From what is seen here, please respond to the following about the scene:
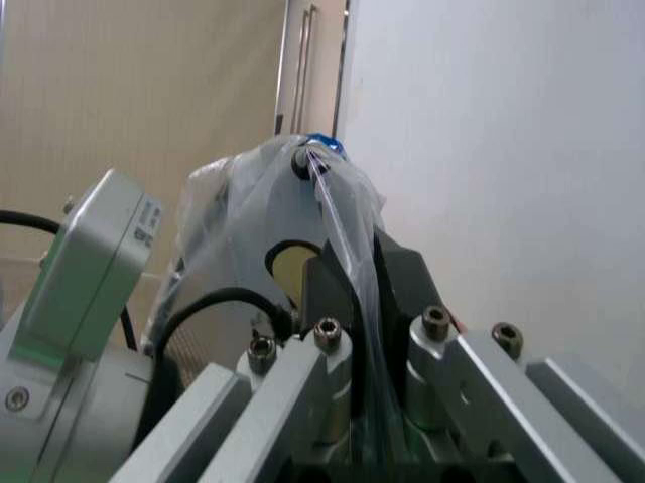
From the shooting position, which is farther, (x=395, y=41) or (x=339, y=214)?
(x=395, y=41)

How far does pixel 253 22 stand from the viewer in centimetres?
177.5

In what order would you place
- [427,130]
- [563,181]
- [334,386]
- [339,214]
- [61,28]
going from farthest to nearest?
[61,28] → [427,130] → [563,181] → [339,214] → [334,386]

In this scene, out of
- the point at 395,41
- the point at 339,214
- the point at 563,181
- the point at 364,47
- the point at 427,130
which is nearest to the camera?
the point at 339,214

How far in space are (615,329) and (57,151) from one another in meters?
1.976

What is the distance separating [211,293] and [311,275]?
12.3cm

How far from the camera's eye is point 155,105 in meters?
1.642

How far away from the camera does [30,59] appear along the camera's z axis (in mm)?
1416

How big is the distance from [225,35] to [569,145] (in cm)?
171.3

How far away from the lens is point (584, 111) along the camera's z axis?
16.07 inches

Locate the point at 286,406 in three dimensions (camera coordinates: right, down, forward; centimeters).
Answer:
(-0.7, 2.5, 6.7)

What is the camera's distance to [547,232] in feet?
1.421

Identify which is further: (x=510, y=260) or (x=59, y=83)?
(x=59, y=83)

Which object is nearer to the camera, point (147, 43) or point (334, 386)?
point (334, 386)

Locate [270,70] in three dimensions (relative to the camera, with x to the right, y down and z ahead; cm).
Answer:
(-28.5, -74.7, 185.9)

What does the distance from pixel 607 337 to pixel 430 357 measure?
42.2cm

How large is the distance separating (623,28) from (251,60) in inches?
66.94

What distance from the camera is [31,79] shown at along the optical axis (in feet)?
4.690

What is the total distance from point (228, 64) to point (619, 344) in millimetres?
1811

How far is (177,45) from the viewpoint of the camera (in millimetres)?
1639

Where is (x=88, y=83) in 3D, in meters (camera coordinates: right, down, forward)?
(-1.089, -0.571, 1.512)

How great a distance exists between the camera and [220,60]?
1.732 m

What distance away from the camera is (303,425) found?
0.073m
